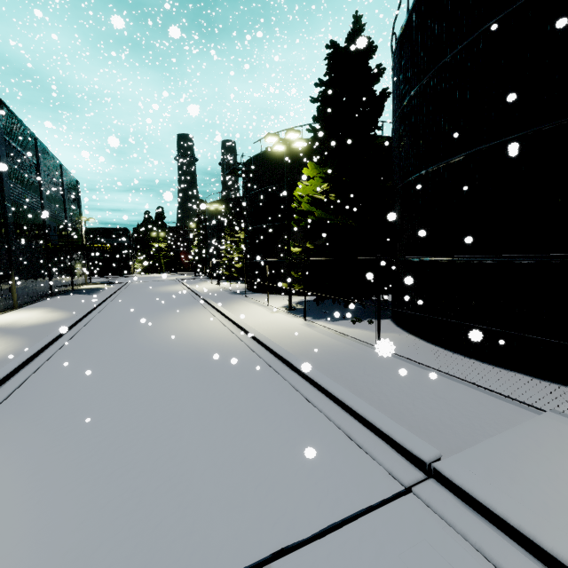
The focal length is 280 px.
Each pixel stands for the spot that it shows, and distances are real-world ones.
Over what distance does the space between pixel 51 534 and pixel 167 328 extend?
35.5 ft

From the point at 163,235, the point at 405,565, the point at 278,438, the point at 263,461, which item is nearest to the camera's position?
the point at 405,565

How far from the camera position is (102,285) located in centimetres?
4166

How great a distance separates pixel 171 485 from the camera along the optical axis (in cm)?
414

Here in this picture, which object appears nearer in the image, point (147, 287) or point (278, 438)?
point (278, 438)

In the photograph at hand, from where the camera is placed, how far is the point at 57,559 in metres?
3.14

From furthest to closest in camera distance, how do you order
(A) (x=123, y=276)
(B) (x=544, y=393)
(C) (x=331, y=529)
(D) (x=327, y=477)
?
(A) (x=123, y=276) > (B) (x=544, y=393) > (D) (x=327, y=477) > (C) (x=331, y=529)

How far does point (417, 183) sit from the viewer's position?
10.5 metres

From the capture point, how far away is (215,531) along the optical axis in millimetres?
3416

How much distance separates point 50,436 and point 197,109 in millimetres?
6516

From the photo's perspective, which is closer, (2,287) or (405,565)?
(405,565)

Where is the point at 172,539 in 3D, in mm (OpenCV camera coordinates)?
(-1310, 3001, 3340)

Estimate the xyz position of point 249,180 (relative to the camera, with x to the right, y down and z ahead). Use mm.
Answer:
(-3030, -9170, 25188)

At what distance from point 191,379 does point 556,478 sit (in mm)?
7396

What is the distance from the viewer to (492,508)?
331cm

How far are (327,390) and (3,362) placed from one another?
11.8 m

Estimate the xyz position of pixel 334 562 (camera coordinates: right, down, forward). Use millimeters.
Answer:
(537, 2979, 3041)

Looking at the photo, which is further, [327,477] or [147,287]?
[147,287]

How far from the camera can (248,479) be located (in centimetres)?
421

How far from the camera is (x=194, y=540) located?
10.9 feet

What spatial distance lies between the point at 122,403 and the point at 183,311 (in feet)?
39.4

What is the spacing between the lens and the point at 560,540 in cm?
289

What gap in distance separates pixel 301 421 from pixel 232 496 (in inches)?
81.1
